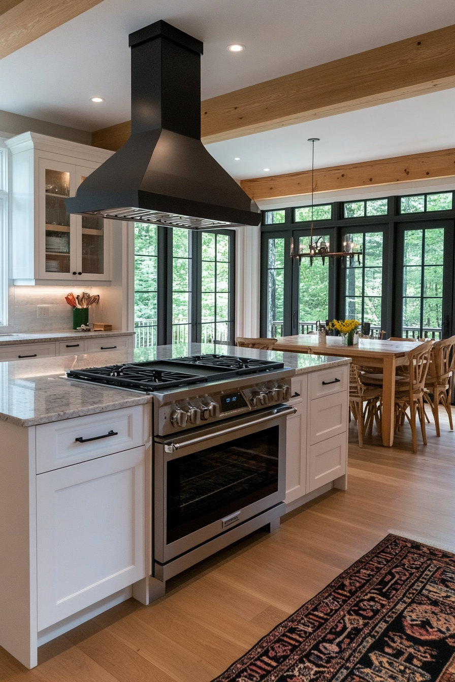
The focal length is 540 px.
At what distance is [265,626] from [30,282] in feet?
11.9

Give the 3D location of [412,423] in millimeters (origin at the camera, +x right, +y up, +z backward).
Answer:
(1595, -713, -4633)

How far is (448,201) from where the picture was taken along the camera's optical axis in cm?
632

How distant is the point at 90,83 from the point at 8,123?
1.20 m

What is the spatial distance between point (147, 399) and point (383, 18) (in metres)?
2.50

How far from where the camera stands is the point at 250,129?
4.21 meters

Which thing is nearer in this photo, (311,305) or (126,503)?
(126,503)

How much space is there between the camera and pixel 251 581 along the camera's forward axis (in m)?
2.46

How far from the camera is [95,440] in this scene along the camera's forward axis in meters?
2.00

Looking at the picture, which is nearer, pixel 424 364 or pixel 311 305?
pixel 424 364

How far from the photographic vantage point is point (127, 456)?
2139 millimetres

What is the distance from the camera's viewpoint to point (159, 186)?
271 centimetres

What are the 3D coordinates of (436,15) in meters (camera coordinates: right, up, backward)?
(1.16, 1.80, -2.97)

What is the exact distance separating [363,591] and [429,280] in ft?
16.2

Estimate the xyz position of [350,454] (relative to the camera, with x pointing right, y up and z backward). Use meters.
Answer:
(1.03, -0.95, -4.50)

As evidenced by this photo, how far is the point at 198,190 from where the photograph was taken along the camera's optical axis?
9.64ft

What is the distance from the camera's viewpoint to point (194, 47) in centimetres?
324

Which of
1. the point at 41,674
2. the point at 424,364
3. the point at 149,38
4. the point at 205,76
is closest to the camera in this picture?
the point at 41,674

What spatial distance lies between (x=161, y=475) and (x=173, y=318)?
4.63 meters

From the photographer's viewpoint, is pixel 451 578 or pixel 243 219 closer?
pixel 451 578

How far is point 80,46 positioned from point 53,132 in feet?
5.95

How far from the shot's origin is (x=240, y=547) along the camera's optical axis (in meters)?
2.79

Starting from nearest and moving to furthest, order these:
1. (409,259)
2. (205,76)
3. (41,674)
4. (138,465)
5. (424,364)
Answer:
(41,674) → (138,465) → (205,76) → (424,364) → (409,259)
